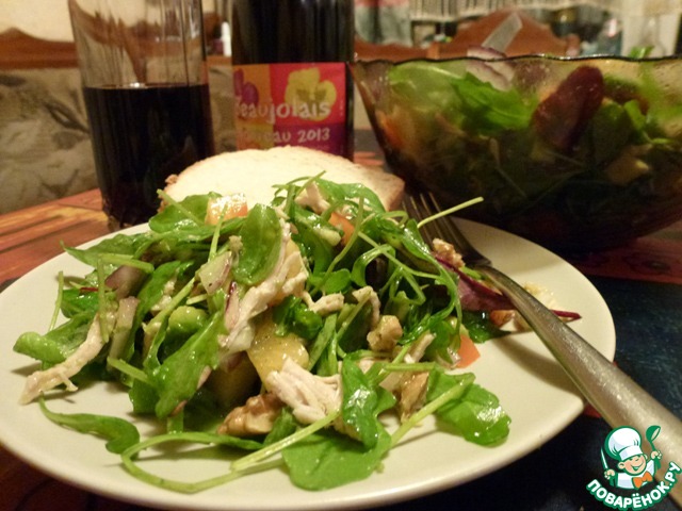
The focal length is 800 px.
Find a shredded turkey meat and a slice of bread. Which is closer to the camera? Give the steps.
Shredded turkey meat: at (265, 295), depth ≈ 29.1 cm
Slice of bread: at (277, 171), depth ≈ 44.5 cm
Depths: 29.1 < 44.5
Answer: shredded turkey meat
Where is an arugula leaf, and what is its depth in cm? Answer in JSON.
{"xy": [187, 367], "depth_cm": 27.1}
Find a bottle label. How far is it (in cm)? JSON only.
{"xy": [291, 105], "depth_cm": 49.0}
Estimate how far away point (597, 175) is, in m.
0.38
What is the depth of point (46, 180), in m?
0.63
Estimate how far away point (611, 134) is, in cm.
35.9
